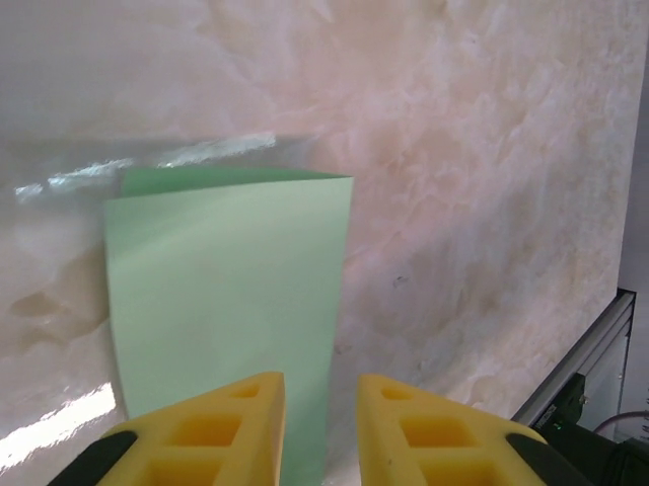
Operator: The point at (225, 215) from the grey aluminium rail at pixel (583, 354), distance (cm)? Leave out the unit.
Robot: 54.3
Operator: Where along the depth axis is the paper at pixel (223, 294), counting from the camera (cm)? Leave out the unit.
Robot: 16.5
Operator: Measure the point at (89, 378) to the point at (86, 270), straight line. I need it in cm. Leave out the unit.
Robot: 3.9
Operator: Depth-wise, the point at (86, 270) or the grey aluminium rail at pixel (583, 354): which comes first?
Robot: point at (86, 270)
